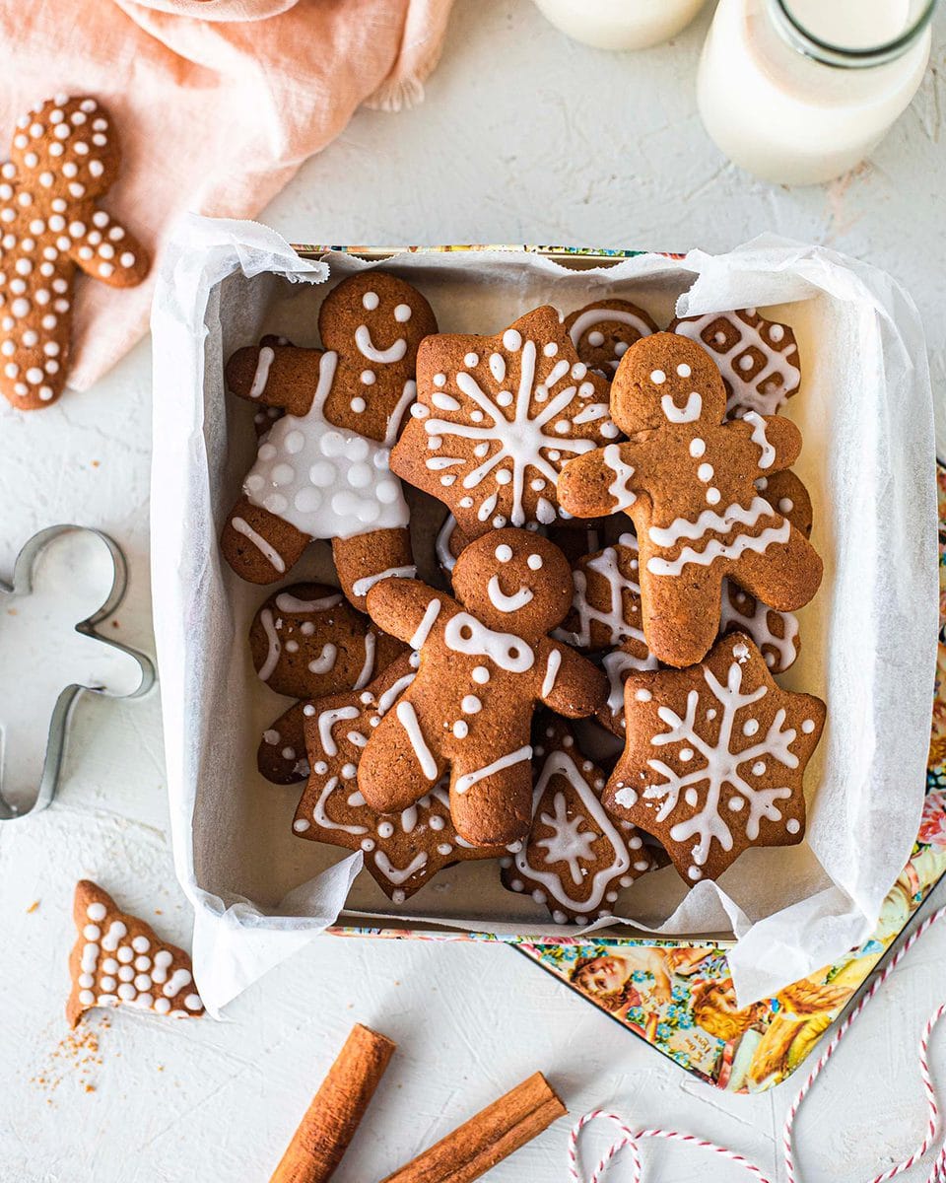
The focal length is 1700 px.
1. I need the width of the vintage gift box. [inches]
8.5
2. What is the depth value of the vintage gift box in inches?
20.3
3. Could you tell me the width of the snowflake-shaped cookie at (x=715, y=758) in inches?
2.8
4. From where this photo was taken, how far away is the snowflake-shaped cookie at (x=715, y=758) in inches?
19.1
